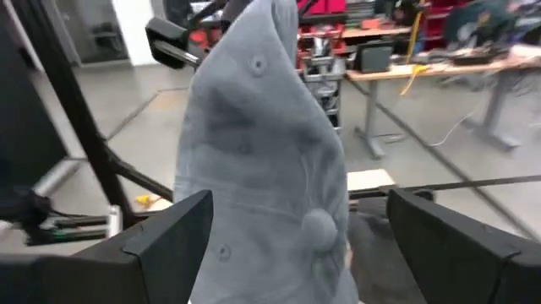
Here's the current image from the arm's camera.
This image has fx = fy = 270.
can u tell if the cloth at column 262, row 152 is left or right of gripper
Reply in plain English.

Relative to the end effector, the cloth at column 262, row 152 falls on the left.

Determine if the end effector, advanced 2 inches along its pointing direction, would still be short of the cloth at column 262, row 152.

Nope

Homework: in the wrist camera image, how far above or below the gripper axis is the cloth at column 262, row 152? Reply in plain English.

The TCP, moving up or down in the tool frame to center on the cloth at column 262, row 152, needs to go 0.5 inches up.

